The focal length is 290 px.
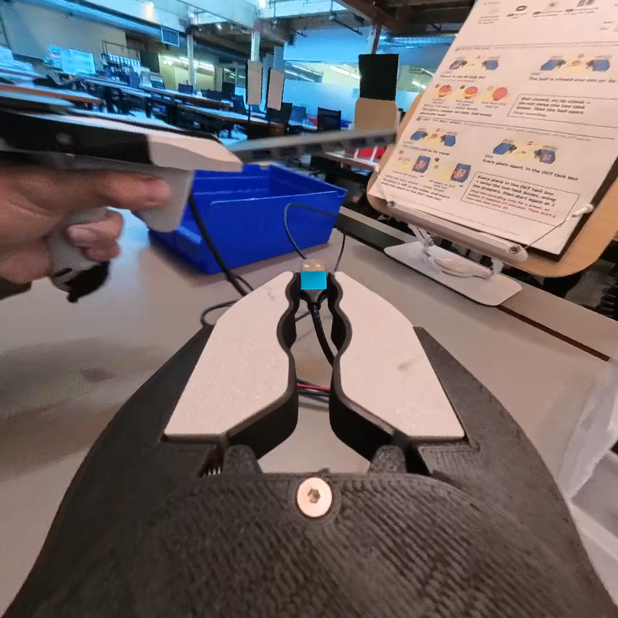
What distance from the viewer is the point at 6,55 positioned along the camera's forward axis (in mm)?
4376

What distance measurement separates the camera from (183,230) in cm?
37.6

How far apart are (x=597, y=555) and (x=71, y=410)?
0.324m

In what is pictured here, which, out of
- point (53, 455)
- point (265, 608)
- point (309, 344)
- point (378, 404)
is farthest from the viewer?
point (309, 344)

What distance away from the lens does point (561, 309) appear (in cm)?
48.4

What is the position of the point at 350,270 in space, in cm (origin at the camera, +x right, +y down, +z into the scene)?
(7.1, -6.8, 48.4)

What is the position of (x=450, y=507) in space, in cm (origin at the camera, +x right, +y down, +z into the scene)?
(2.4, 3.3, 5.1)

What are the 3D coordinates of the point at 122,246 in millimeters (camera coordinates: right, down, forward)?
(-270, -94, 424)

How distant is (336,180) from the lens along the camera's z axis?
8.771 feet

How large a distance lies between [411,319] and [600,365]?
24.0 cm

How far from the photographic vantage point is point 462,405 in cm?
7.1

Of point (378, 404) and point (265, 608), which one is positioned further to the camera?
point (378, 404)

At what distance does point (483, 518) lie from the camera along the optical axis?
1.94 inches

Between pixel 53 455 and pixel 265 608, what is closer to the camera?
pixel 265 608

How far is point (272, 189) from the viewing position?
0.627m

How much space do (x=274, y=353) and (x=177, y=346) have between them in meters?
0.228

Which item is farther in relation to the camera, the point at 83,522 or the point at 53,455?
the point at 53,455

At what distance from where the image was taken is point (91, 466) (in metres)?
0.061

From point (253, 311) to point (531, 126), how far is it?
19.56 inches

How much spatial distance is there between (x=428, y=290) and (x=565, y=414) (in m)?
0.233

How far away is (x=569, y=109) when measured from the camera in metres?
0.360

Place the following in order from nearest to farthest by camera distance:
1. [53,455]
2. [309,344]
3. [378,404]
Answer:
[378,404]
[53,455]
[309,344]

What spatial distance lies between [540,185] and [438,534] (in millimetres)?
473
